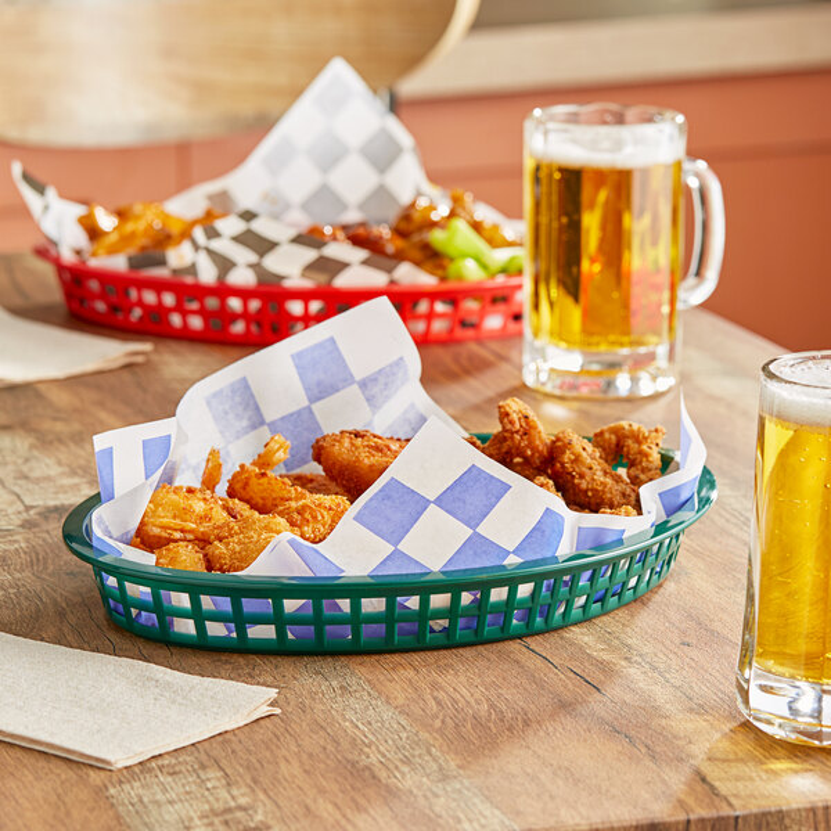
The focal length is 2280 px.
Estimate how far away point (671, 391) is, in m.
1.215
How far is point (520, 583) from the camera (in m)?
0.854
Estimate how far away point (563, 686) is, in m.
0.840
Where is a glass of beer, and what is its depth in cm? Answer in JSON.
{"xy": [611, 248], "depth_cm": 120.2}
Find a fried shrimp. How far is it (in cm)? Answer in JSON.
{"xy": [288, 502], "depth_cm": 90.6}
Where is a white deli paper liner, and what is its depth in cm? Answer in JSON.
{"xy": [412, 489], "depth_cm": 85.3}
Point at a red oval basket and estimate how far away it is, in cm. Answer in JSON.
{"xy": [280, 304], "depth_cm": 129.1}
